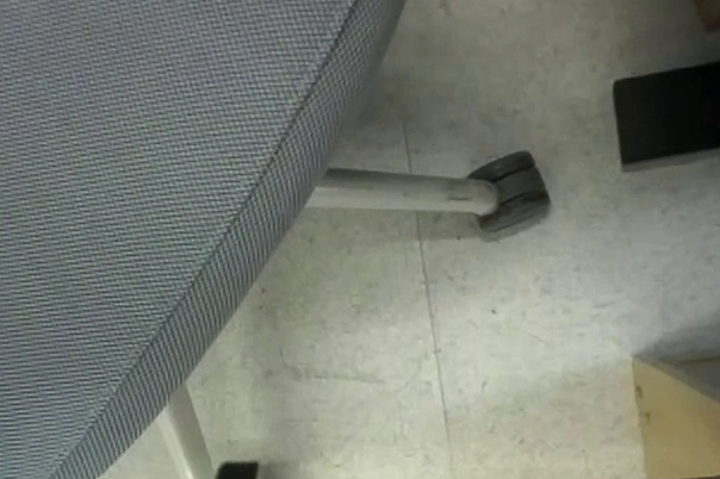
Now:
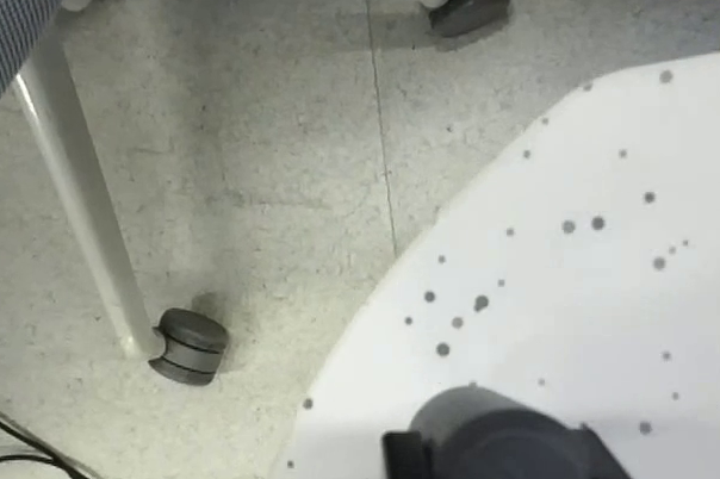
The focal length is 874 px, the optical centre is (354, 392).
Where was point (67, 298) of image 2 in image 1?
[131, 465]
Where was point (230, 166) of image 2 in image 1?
[288, 343]
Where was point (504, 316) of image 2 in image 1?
out of view
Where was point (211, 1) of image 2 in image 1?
hidden
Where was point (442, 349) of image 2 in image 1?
out of view
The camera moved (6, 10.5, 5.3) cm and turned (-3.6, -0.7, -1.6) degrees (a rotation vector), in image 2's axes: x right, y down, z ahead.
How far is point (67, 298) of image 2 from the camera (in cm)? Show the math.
In image 1: (131, 465)
Lens distortion: small
With the camera's turn undone = (131, 465) rotated by (3.6, 0.7, 1.6) degrees = (142, 404)
Shift in y = 404 − 298 = 106 px
Pixels from centre = 404 − 392 = 12 px
Depth = (focal length × move down − pixels from centre × move ahead) ÷ shift = (874 × 10.5 − 12 × 5.3) ÷ 106 = (9177 − 63.6) ÷ 106 = 9113.4 ÷ 106 = 86.0 cm
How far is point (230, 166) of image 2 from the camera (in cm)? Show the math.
In image 1: (288, 343)
Lens distortion: small
With the camera's turn undone = (288, 343) rotated by (3.6, 0.7, 1.6) degrees = (301, 286)
Shift in y = 286 − 166 = 120 px
Pixels from centre = 286 − 392 = -106 px
Depth = (focal length × move down − pixels from centre × move ahead) ÷ shift = (874 × 10.5 − (-106) × 5.3) ÷ 120 = (9177 − (-561.8)) ÷ 120 = 9738.8 ÷ 120 = 81.2 cm
